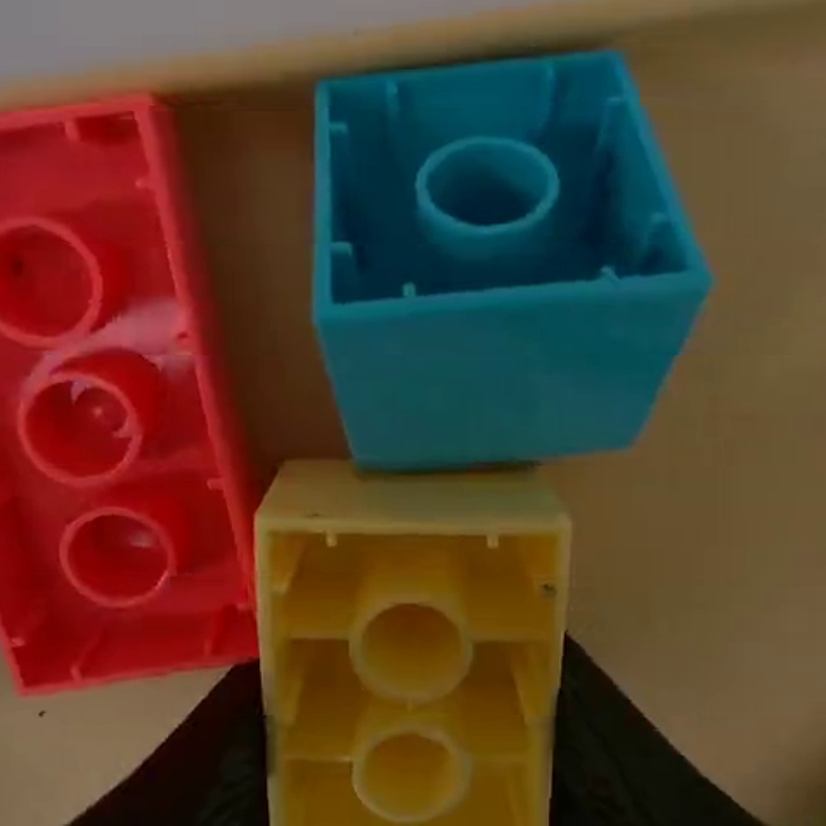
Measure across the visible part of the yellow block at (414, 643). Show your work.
Real size ~ 3.1 cm
Opposite edges: (260, 643), (563, 643)
Apparent size = 563 - 260 = 303 px
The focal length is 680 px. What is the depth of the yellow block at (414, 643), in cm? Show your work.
Depth = focal length * real size / apparent size = 680 * 3.1 / 303 = 7.0 cm
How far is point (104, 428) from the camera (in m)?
0.088
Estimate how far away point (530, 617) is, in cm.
7.2
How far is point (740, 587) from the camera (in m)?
0.097
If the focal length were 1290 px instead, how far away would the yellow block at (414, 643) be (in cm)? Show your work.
Depth = focal length * real size / apparent size = 1290 * 3.1 / 303 = 13.2 cm
